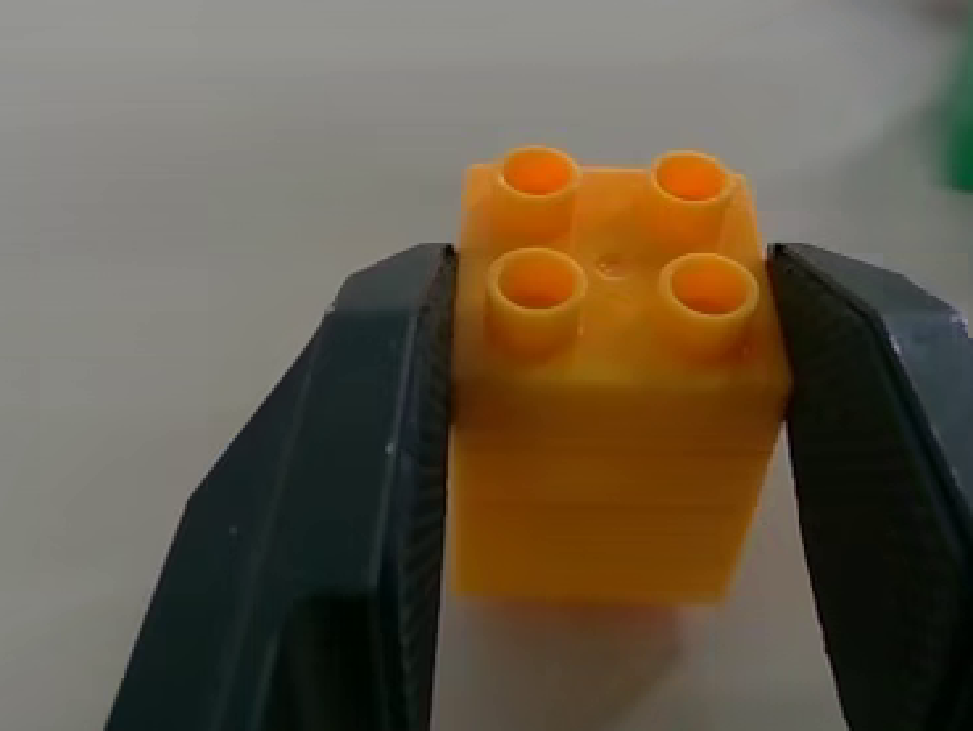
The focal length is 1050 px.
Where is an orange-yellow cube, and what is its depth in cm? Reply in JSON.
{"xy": [610, 397], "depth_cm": 9.3}
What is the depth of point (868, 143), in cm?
19.2
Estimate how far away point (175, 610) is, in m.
0.061
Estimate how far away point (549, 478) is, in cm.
10.1
